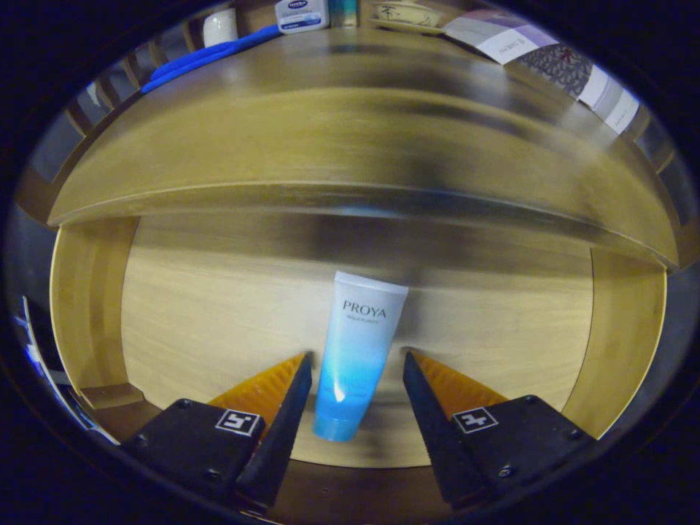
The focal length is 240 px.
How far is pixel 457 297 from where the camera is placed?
14.8 cm

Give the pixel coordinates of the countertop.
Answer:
[352,124]

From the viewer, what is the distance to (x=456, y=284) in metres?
0.148

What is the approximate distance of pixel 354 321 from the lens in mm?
108

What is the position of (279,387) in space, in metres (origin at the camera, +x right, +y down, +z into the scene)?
(-0.035, 0.069, 0.095)

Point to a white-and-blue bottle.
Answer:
(301,14)

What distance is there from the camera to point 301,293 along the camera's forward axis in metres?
0.154

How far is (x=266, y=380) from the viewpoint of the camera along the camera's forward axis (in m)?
0.101

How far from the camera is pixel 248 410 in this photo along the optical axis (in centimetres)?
6.8

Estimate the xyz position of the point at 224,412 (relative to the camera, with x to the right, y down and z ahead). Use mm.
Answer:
(-46, 61, 58)

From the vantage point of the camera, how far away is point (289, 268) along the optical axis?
15.5cm

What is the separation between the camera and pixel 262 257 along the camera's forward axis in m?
0.156

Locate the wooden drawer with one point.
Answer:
(90,306)

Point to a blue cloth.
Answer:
[213, 55]

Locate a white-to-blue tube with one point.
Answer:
(355, 350)
